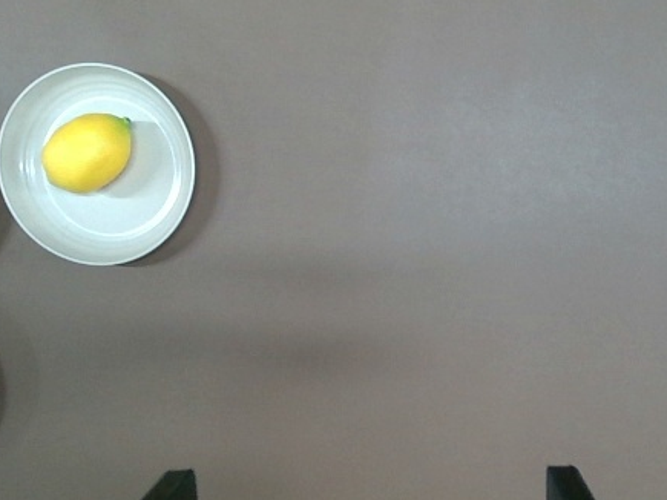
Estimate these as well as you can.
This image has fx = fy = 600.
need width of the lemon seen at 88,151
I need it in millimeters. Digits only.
78
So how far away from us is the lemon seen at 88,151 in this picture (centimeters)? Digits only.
55.7
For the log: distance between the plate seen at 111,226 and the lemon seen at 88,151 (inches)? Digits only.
3.2
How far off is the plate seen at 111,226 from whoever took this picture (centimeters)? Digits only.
60.1
